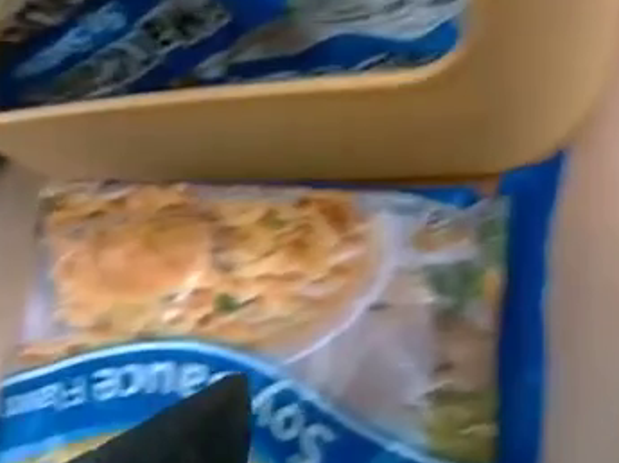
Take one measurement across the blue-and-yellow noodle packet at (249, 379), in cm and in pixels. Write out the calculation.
Actual size: about 11.8 cm
Edges: (11, 359), (538, 405)
Size in pixels = sqrt((538 - 11)^2 + (405 - 359)^2) = 529 px
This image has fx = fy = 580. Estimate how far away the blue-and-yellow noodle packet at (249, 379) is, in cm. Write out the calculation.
Depth = focal length * actual size / size in pixels = 580 * 11.8 / 529 = 12.9 cm
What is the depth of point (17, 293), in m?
0.191
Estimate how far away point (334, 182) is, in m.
0.134
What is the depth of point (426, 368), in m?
0.113
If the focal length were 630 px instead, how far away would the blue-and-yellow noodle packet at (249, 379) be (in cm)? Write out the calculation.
Depth = focal length * actual size / size in pixels = 630 * 11.8 / 529 = 14.1 cm
